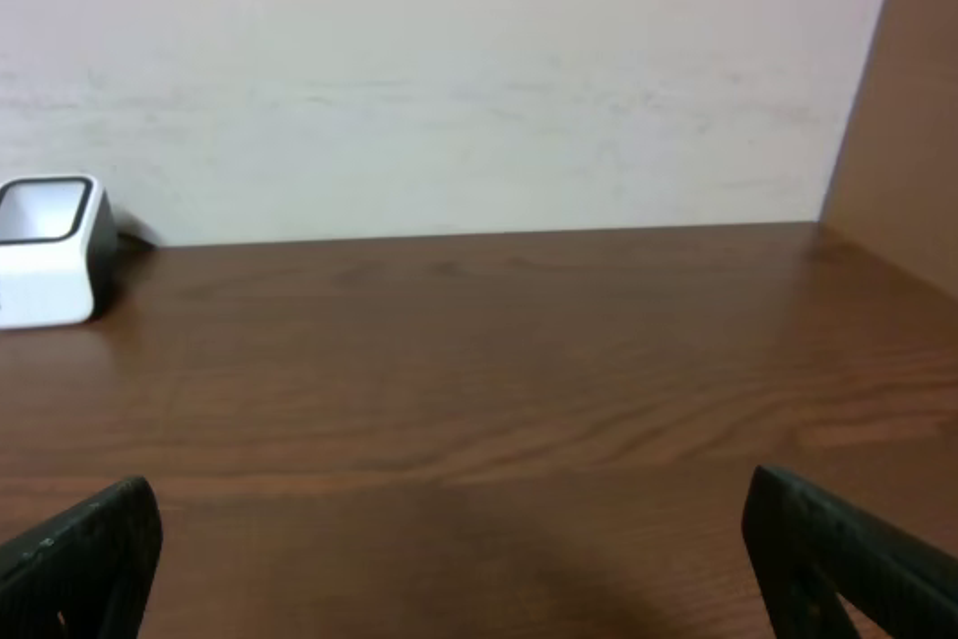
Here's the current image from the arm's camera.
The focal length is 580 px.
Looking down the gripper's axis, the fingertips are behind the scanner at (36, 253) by 0.322 m.
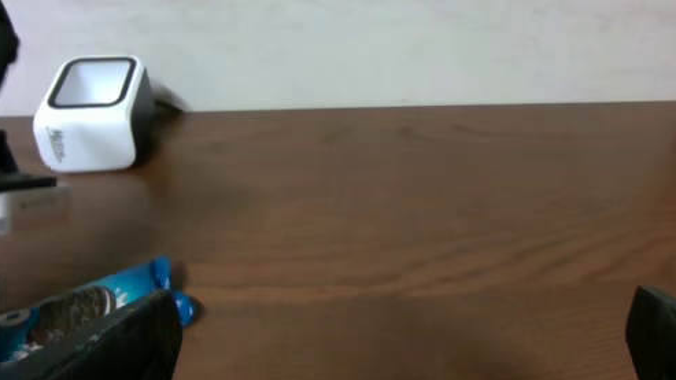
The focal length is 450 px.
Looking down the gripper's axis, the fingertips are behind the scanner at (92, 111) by 0.328 m.
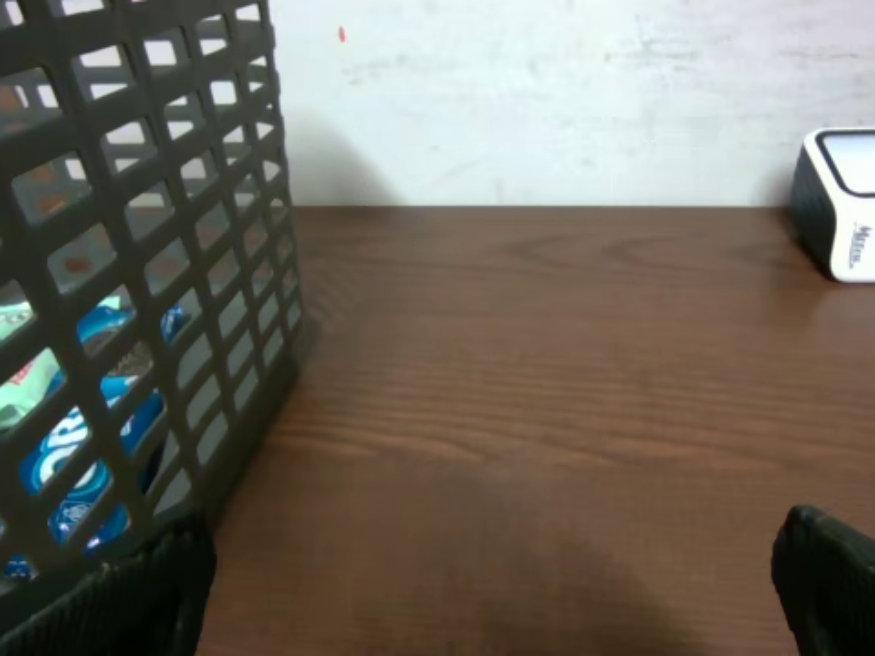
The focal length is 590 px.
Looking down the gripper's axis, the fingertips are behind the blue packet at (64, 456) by 0.078 m.
